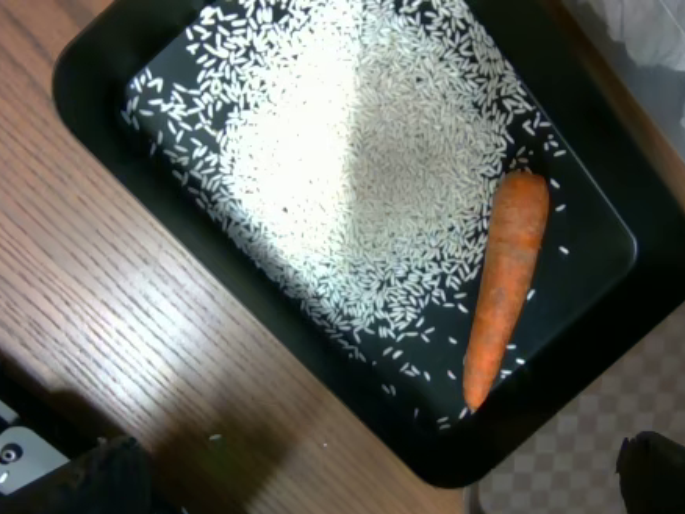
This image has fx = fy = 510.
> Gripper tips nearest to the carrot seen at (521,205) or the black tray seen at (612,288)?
From the fingertips, the nearer of the carrot and the black tray is the carrot.
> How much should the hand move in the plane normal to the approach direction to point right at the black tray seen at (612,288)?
In gripper coordinates, pointing the fingers straight at the black tray seen at (612,288) calls for a shift of 13.4 cm right and 5.9 cm down.
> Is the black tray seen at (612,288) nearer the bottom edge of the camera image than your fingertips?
No.
